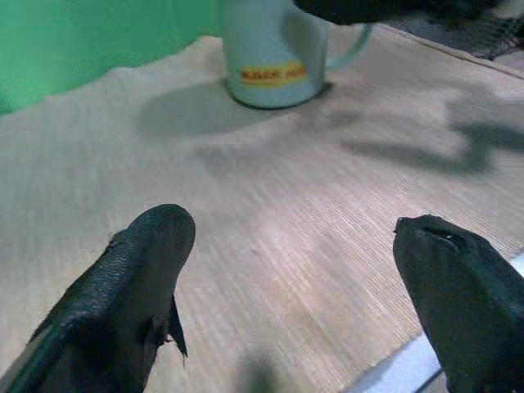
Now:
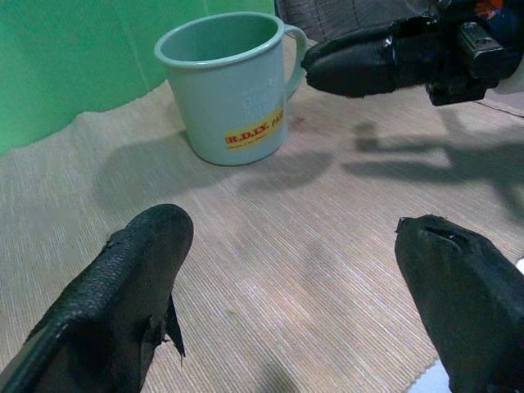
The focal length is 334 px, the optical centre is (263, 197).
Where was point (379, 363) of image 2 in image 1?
[399, 307]
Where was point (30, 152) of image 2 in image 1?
[65, 98]
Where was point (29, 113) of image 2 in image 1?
[65, 59]
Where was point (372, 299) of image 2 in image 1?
hidden
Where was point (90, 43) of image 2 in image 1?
out of view
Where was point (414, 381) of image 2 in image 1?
hidden
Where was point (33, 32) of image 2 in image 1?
out of view
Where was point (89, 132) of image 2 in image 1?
[122, 82]
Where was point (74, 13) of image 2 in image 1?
out of view
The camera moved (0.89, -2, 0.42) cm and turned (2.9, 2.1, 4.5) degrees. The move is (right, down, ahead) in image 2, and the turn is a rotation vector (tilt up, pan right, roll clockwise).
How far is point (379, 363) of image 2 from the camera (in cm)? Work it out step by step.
In image 1: (399, 307)
Lens distortion: small
With the camera's turn undone = (399, 307) rotated by (-2.9, -2.1, -4.5) degrees = (396, 314)
Shift in y = 314 - 363 = -49 px
Pixels from centre = 314 - 197 = 117 px
Depth = (focal length × move down - pixels from centre × move ahead) / shift = (334 × (-2) - 117 × 0.42) / (-49) = (-668 - 49.14) / (-49) = -717.14 / (-49) = 14.6 cm
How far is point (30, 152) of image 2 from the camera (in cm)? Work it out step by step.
In image 1: (65, 98)
Lens distortion: small
With the camera's turn undone = (65, 98) rotated by (-2.9, -2.1, -4.5) degrees = (44, 130)
Shift in y = 130 - 152 = -22 px
Pixels from centre = 130 - 197 = -67 px
Depth = (focal length × move down - pixels from centre × move ahead) / shift = (334 × (-2) - (-67) × 0.42) / (-22) = (-668 - (-28.14)) / (-22) = -639.86 / (-22) = 29.1 cm
